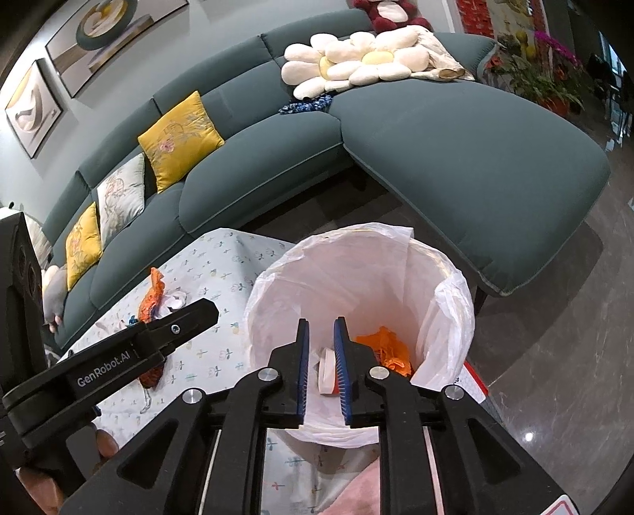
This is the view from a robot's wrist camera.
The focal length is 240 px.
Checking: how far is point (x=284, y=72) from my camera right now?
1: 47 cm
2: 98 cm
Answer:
2
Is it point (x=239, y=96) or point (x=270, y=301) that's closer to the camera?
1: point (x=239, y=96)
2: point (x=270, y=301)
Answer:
2
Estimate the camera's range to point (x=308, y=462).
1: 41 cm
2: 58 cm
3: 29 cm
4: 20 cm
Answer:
4
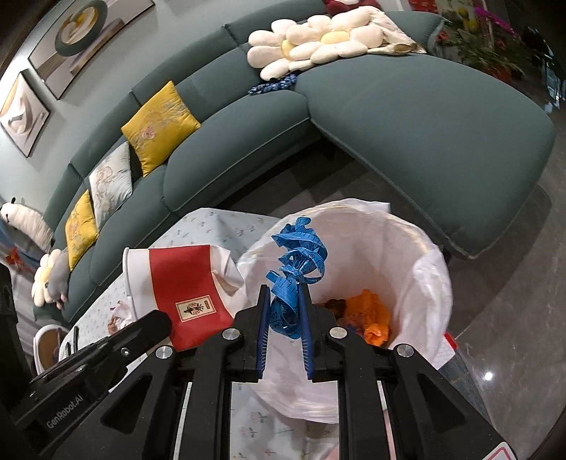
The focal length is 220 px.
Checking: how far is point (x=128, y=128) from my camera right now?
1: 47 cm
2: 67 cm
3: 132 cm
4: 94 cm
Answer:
4
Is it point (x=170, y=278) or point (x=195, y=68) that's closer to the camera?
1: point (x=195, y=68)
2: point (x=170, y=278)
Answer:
2
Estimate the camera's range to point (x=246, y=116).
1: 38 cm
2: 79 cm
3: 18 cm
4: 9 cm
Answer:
2
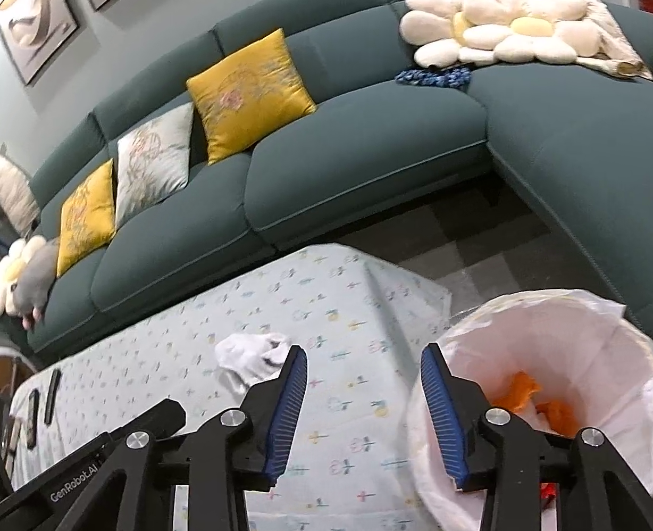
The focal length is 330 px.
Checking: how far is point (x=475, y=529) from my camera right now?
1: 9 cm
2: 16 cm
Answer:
2
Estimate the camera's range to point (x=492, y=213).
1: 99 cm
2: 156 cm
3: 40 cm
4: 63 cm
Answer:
1
